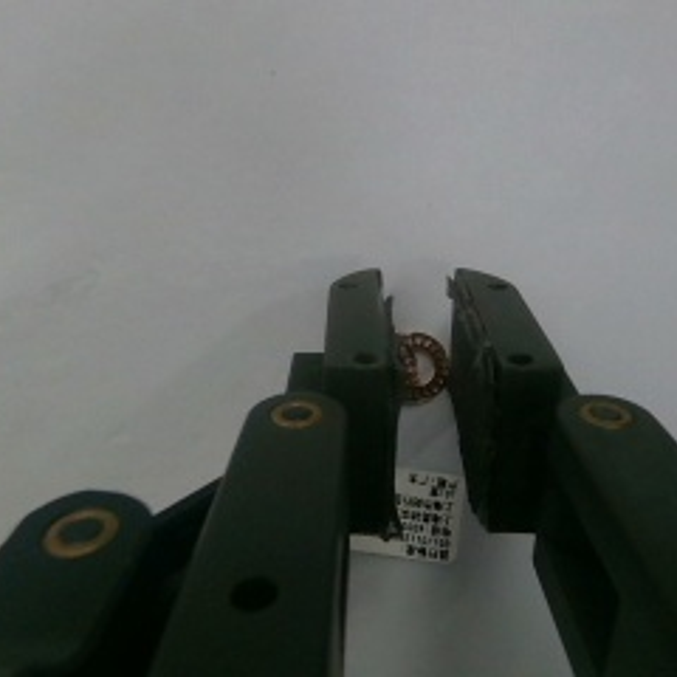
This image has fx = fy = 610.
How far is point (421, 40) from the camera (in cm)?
12.6
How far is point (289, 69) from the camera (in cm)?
12.4
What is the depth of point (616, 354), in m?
0.115
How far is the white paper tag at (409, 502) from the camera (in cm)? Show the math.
Physical span ~ 1.6 cm
Edge pixels: (402, 558), (414, 469)
Apparent span = sqrt((414 - 402)**2 + (558 - 469)**2) = 90 px
Distance from the camera = focal length * physical span / apparent span = 610 * 1.6 / 90 = 10.8 cm
